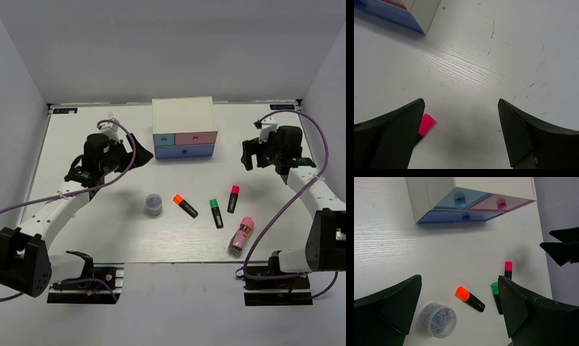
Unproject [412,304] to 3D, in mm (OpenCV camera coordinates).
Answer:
(-47, 38, 126)

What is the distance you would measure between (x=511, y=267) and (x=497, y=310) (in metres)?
0.149

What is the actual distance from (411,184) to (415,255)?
0.147m

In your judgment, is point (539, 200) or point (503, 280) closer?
point (503, 280)

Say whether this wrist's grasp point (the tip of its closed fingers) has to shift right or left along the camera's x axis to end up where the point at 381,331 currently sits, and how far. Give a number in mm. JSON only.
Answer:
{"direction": "left", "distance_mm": 43}

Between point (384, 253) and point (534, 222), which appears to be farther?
point (534, 222)

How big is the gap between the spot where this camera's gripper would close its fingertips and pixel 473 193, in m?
0.137

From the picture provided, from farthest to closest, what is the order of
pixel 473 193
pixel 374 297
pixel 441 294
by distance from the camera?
pixel 441 294 > pixel 473 193 > pixel 374 297

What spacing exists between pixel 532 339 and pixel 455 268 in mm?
288

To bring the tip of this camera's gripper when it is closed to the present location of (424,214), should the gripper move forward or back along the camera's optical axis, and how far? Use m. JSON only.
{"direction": "forward", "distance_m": 0.111}

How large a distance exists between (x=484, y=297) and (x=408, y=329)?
1.037 ft

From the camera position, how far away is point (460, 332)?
351 mm

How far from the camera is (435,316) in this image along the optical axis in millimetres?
268

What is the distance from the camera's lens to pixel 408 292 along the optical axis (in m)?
0.116

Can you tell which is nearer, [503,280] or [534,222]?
[503,280]

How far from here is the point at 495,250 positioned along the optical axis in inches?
18.00

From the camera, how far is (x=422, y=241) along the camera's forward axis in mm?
310

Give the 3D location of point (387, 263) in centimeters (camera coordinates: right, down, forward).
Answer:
(-14.8, 0.2, 26.5)

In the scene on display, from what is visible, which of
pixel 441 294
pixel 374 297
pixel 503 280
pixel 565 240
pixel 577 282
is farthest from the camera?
pixel 577 282

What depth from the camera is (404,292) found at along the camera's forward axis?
10.9 cm

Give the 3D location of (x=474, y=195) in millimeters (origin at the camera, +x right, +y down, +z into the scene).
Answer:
(18, -107, 218)

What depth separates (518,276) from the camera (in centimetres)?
52.5

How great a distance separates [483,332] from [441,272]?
218 mm

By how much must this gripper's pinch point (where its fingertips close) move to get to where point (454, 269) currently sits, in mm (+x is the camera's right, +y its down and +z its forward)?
(-19, 1, 206)

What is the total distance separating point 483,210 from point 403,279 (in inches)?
8.93

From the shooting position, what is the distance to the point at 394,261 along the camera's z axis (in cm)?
27.3

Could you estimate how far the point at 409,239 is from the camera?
0.294 meters
